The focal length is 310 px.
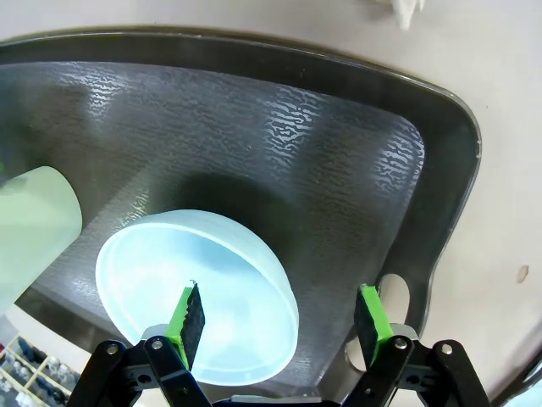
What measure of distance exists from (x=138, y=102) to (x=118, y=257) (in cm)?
8.7

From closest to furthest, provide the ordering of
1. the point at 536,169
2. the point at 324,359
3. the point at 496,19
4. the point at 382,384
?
the point at 382,384, the point at 496,19, the point at 536,169, the point at 324,359

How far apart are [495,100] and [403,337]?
0.127 m

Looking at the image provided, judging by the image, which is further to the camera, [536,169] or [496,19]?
[536,169]

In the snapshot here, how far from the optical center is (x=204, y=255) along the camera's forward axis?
0.528 feet

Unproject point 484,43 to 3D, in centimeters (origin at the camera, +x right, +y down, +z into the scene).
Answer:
(10.7, -8.4, 11.2)

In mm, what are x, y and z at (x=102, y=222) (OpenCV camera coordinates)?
(-124, 9, 201)

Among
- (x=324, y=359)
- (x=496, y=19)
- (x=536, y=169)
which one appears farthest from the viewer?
(x=324, y=359)

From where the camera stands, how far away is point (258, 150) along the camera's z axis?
0.158 m

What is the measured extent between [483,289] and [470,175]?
4.07 inches

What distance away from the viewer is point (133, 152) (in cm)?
17.2

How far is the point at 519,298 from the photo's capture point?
0.552 feet

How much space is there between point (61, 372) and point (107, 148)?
3111 mm

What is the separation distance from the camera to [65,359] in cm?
35.3

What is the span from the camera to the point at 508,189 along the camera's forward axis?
14.1 centimetres

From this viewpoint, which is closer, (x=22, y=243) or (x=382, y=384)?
(x=382, y=384)

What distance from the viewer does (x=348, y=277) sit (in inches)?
7.15

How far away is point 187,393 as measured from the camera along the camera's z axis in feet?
0.252

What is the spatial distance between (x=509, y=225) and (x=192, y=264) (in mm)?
191

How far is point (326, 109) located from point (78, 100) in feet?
0.509

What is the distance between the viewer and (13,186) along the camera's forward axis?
152 millimetres

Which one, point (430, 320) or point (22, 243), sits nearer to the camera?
point (22, 243)

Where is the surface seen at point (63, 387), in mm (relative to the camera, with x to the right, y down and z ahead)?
(-1909, 1621, 2005)
